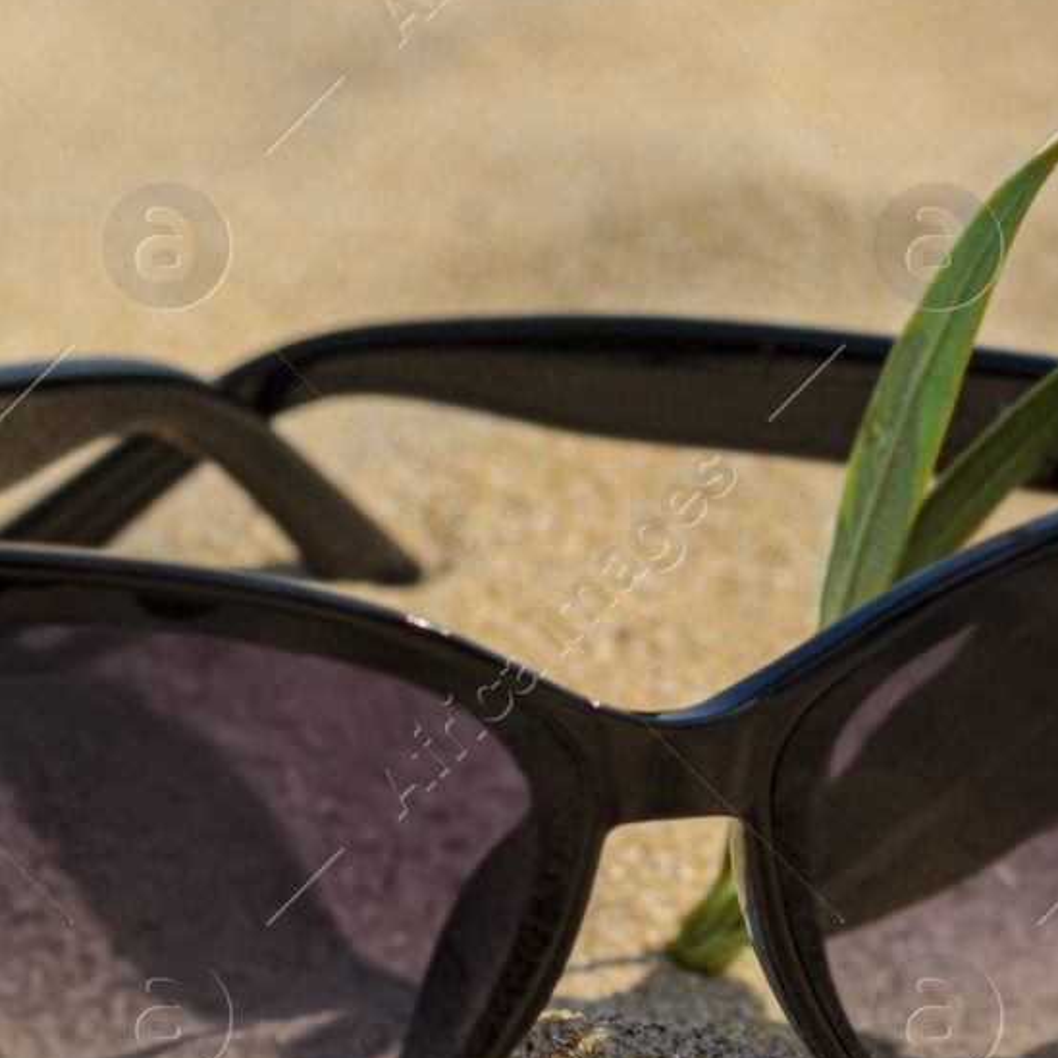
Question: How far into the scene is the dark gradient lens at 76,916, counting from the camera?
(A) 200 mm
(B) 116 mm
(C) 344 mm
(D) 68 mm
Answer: A

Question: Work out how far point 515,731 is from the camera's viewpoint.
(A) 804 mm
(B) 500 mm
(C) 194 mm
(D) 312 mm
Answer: C

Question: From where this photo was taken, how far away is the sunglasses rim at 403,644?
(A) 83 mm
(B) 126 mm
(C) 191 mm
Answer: C

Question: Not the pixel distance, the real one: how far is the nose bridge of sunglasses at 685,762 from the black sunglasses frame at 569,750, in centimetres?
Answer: 0.8 cm

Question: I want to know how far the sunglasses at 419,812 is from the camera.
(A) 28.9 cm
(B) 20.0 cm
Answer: B

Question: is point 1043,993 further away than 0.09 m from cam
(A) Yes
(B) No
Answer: A

